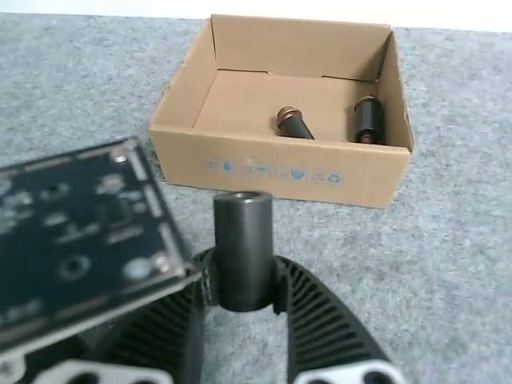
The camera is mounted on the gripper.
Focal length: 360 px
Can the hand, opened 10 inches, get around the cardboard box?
Yes.
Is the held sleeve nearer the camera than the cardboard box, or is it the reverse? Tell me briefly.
Should be the held sleeve.
